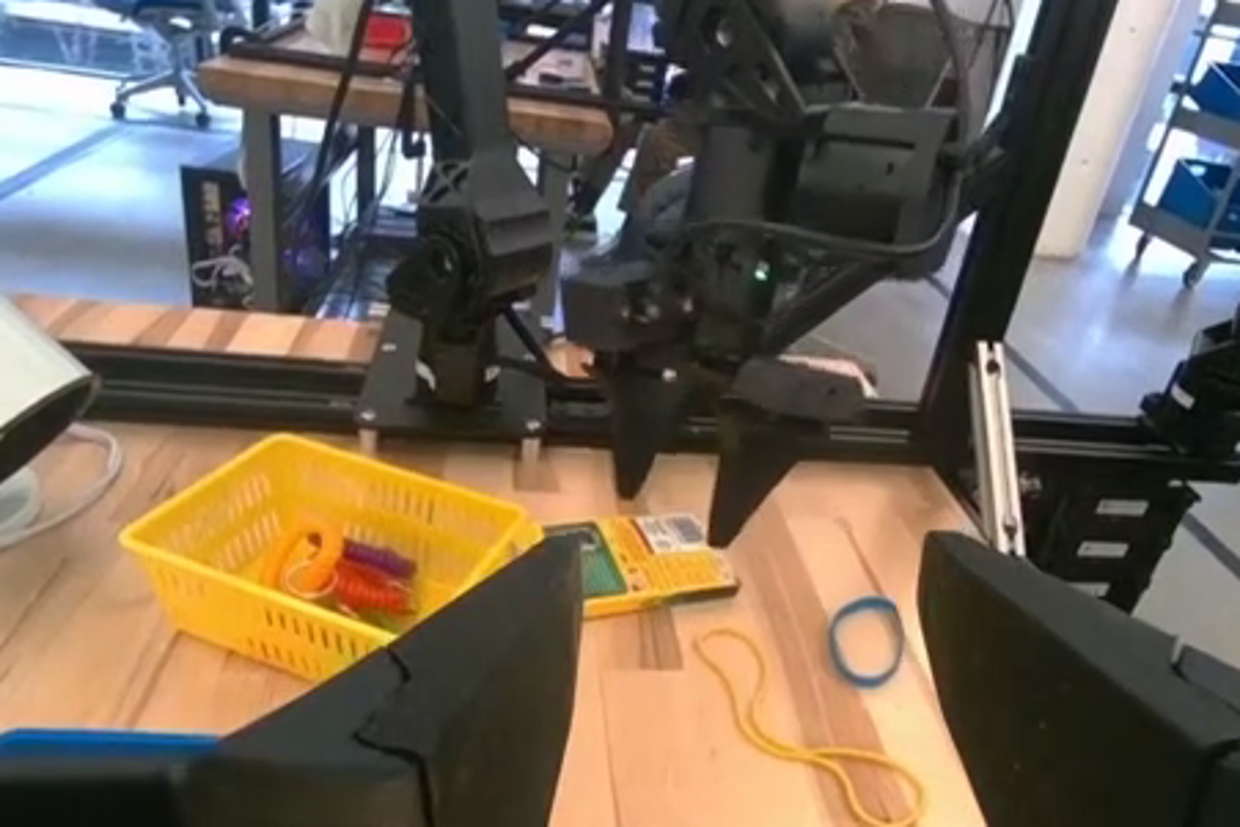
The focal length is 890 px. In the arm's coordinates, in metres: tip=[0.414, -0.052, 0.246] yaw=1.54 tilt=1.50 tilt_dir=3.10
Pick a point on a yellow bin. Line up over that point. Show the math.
Yellow bin: at (287, 482)
Where the gripper would land: below the picture
Error right in the picture ~ -0.200 m
Error up in the picture ~ 0.332 m
Picture right, in the arm's axes = (cos(yaw), sin(yaw)) = (cos(1.54), sin(1.54)) = (0.031, 1.000)
Picture up, in the arm's axes = (-sin(yaw), cos(yaw)) = (-1.000, 0.031)
Move = error right * picture right + error up * picture up = -0.200 * (0.031, 1.000) + 0.332 * (-1.000, 0.031) = (-0.338, -0.190) m
Goal = tip + move = (0.414, -0.052) + (-0.338, -0.190) = (0.076, -0.242) m
Length of the move = sqrt((-0.338)**2 + (-0.190)**2) = 0.388 m
Already lined up (within 0.02 m)? 0.388 >= 0.02, so no
